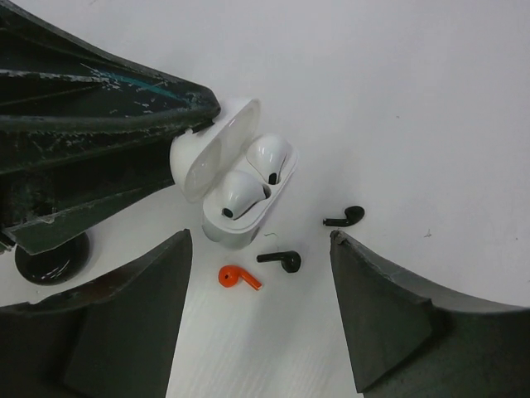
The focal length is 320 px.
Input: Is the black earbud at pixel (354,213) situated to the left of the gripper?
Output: no
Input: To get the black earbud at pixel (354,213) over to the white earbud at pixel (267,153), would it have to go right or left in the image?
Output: left
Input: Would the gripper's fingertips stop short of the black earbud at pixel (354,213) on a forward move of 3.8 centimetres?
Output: yes
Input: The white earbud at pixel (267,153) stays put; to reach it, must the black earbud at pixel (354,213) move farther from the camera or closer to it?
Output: closer
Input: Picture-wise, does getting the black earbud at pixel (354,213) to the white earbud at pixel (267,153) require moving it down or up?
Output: up
